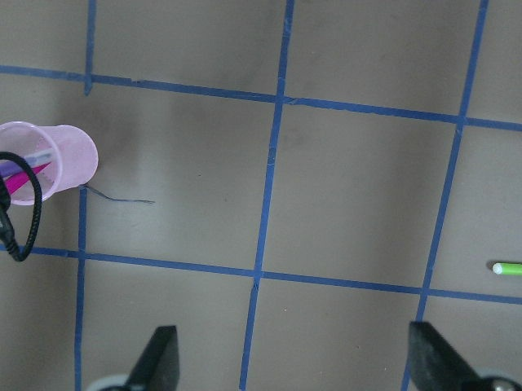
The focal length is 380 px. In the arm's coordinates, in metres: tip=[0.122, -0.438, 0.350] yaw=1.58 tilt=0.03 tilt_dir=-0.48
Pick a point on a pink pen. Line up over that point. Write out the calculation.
Pink pen: at (19, 179)
Where the gripper would land: (276, 206)
Gap right in the picture ≈ -0.285 m
Gap up in the picture ≈ 0.049 m
Picture right, in the arm's axes = (cos(yaw), sin(yaw)) = (cos(1.58), sin(1.58)) = (-0.009, 1.000)
Picture up, in the arm's axes = (-sin(yaw), cos(yaw)) = (-1.000, -0.009)
Move = gap right * picture right + gap up * picture up = -0.285 * (-0.009, 1.000) + 0.049 * (-1.000, -0.009) = (-0.046, -0.285) m
Goal = tip + move = (0.122, -0.438) + (-0.046, -0.285) = (0.076, -0.723) m
Length of the move = sqrt((-0.046)^2 + (-0.285)^2) = 0.289 m
Already lined up (within 0.02 m)? 0.289 >= 0.02, so no
